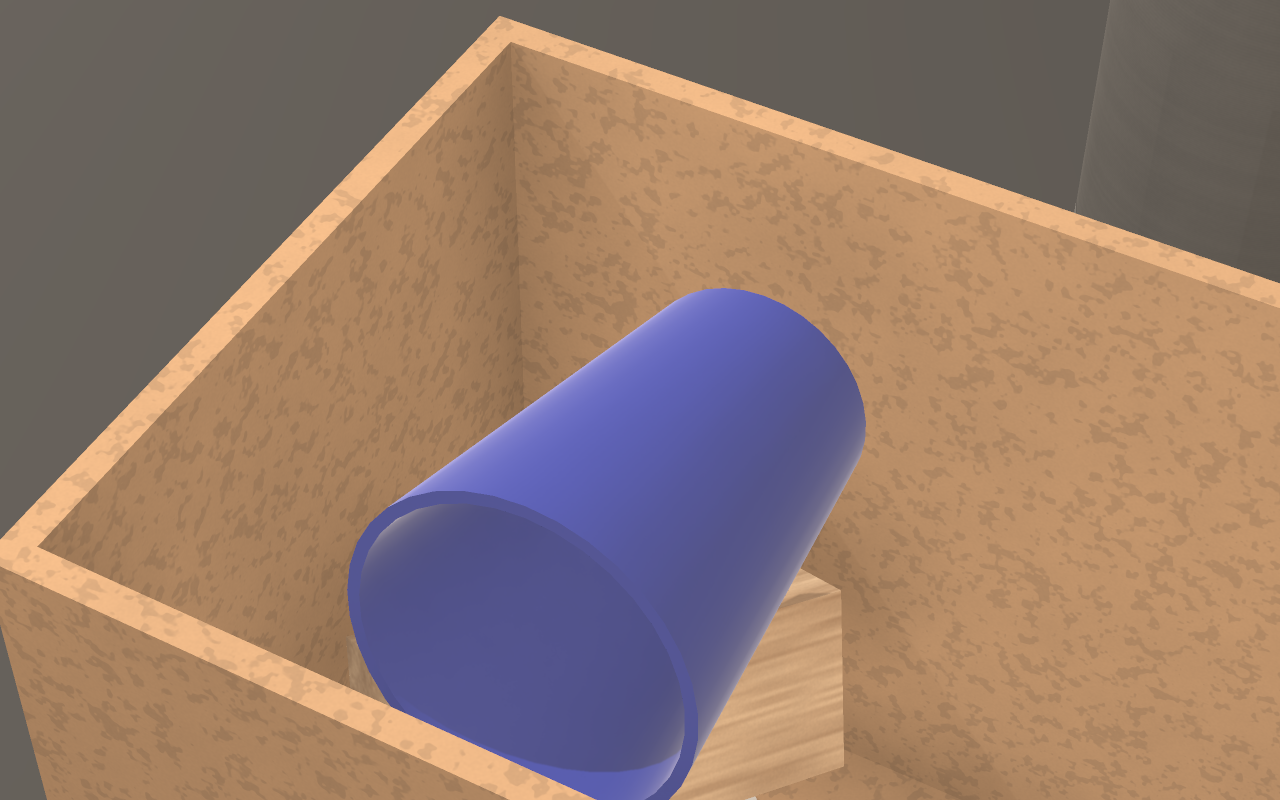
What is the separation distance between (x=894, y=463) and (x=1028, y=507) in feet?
0.119

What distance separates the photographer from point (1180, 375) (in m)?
0.589

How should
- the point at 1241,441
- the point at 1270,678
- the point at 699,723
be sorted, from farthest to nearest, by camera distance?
the point at 1270,678 > the point at 1241,441 > the point at 699,723

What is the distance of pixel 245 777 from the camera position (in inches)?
20.28

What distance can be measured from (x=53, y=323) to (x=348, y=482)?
27.7 cm

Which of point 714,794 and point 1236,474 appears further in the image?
point 714,794

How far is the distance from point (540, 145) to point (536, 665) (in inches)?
5.53

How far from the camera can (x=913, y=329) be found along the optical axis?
62.2 centimetres

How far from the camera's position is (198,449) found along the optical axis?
0.557 m

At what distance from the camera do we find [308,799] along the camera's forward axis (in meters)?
0.508

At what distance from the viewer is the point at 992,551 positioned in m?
0.660

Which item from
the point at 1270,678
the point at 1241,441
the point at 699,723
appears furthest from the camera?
the point at 1270,678

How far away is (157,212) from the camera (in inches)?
35.92

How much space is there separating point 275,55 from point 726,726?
42.4 centimetres

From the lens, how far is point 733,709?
0.644 metres

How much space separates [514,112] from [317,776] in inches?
8.04

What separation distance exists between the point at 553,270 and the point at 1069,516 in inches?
5.79

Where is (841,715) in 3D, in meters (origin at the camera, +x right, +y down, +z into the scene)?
(0.052, 0.081, 0.663)

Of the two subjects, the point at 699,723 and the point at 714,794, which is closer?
the point at 699,723

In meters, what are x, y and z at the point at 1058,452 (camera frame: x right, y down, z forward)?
(0.101, 0.013, 0.625)

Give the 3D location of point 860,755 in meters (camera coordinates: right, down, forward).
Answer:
(0.064, 0.102, 0.745)

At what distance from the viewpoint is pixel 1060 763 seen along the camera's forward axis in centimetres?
70.2
